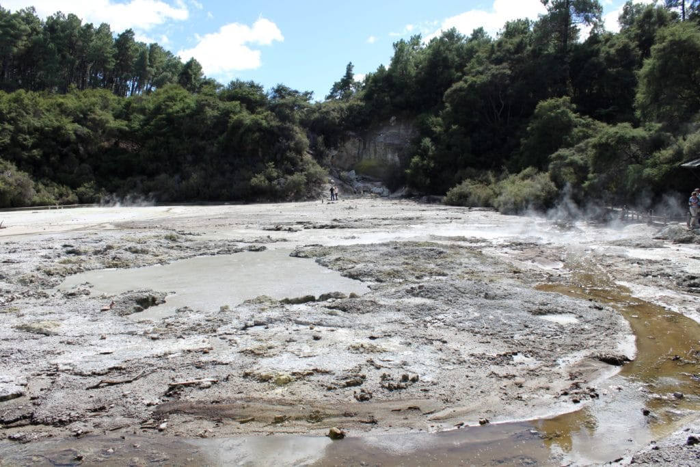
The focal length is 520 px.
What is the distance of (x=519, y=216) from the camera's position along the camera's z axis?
27.1 meters

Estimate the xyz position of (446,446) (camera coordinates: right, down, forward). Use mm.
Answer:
(844, 1875, 4531)

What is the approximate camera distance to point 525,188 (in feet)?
94.4

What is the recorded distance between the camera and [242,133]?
43812 millimetres

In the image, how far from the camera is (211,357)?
6375 mm

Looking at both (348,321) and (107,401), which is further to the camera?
(348,321)

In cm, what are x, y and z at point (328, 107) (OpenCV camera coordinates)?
(-218, -1273, 5219)

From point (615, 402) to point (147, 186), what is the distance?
3999 centimetres

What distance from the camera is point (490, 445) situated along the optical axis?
455 cm

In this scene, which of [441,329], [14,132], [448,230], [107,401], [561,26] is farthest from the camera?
[561,26]

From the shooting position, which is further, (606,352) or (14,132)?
(14,132)

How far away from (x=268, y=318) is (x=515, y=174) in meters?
29.5

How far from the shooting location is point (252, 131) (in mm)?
43938

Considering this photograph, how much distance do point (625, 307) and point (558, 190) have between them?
20.0 metres

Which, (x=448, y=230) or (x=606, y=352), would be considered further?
(x=448, y=230)

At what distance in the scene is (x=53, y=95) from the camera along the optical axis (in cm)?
4881

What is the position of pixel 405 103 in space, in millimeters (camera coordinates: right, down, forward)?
(5576, -13000, 51594)

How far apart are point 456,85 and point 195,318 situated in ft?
129

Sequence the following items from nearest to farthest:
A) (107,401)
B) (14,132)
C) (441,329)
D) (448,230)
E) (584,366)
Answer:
(107,401)
(584,366)
(441,329)
(448,230)
(14,132)

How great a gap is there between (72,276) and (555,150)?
101ft

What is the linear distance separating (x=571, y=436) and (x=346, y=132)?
49747mm

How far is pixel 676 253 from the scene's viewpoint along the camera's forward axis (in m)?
13.5

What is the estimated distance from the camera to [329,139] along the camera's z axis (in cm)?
5288
